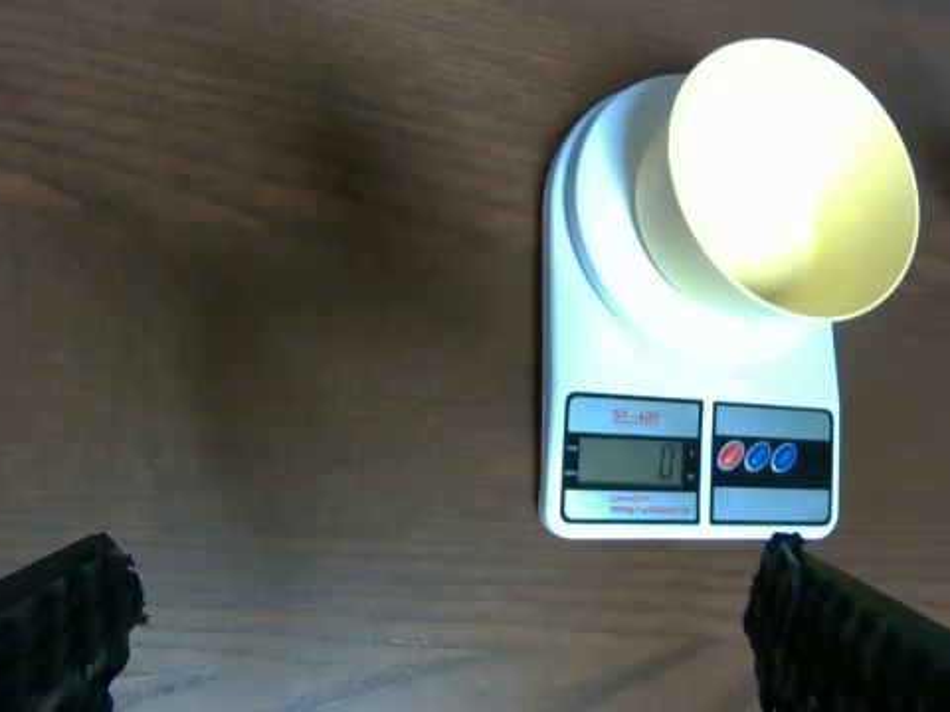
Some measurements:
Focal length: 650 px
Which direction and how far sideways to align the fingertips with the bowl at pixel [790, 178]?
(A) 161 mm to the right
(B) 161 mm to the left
(A)
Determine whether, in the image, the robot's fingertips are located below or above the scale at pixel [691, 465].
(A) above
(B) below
(B)
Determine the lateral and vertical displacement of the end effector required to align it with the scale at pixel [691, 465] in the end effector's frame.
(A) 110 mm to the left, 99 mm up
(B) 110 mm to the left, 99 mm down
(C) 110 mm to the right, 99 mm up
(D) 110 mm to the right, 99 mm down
(D)
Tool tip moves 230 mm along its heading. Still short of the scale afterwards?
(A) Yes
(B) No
(B)
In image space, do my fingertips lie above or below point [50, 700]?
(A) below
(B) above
(B)
